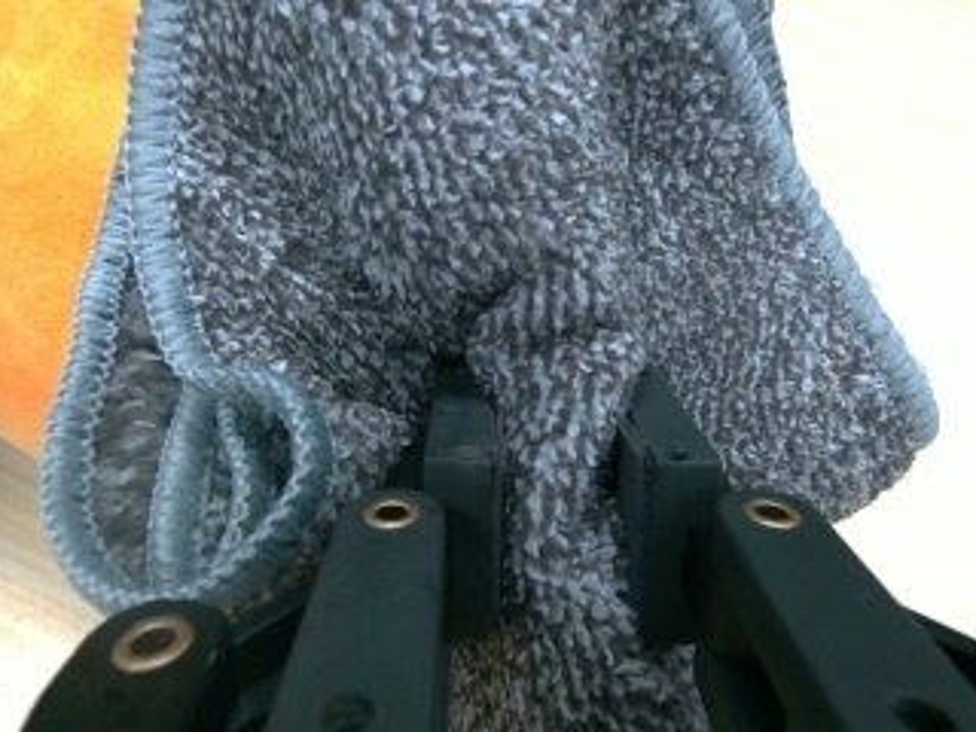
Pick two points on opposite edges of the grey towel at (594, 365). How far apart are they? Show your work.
Real size ≈ 12.6 cm
Opposite edges: (68, 365), (916, 365)
Size in the image = 916 - 68 = 848 px
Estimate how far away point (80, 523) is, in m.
0.087
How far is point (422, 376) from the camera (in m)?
0.094
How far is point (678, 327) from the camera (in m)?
0.107
